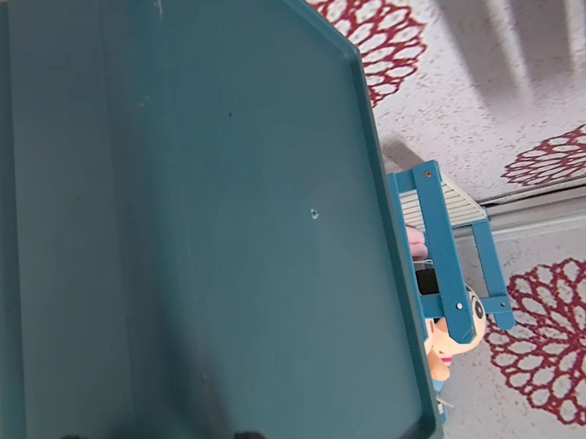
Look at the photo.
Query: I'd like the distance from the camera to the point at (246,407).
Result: 11.0 centimetres
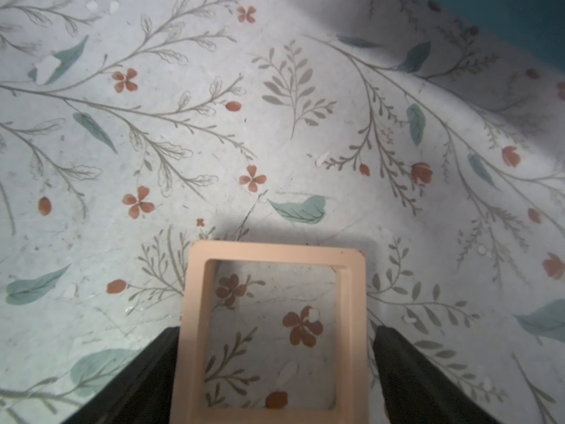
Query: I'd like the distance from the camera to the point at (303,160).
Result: 12.3 centimetres
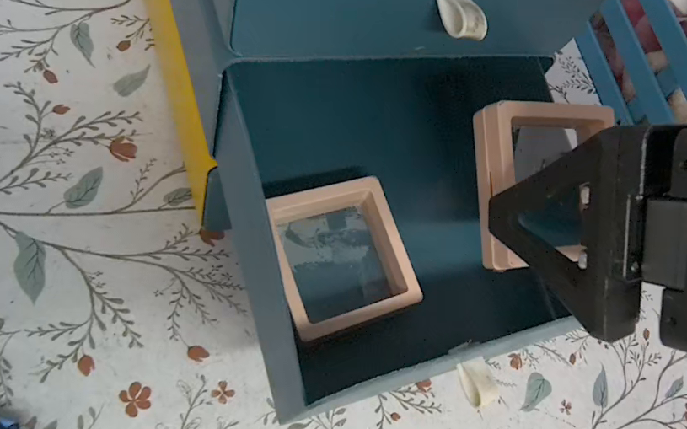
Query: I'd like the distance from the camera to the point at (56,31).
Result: 41.1 centimetres
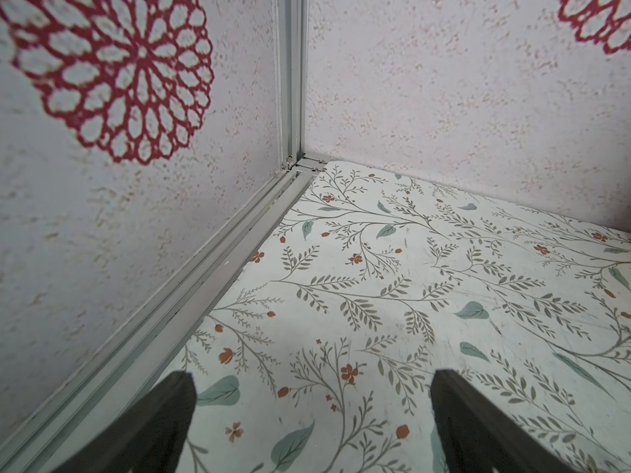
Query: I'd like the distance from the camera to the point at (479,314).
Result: 23.9 centimetres
